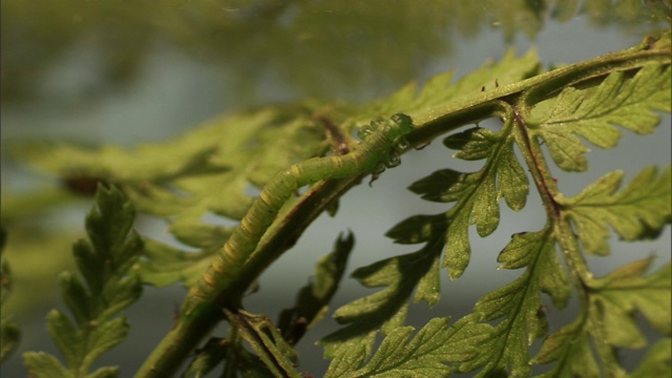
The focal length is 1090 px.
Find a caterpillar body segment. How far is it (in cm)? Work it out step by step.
Location: (286, 187)
Edges: (183, 309), (407, 116)
Size in the image = sqrt((407 - 183)^2 + (309 - 116)^2) = 296 px
Actual size ≈ 2.2 cm
Depth = focal length * actual size / size in the image = 1090 * 2.2 / 296 = 8.1 cm
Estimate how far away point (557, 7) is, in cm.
9.4
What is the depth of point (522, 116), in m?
0.08
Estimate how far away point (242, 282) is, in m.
0.09
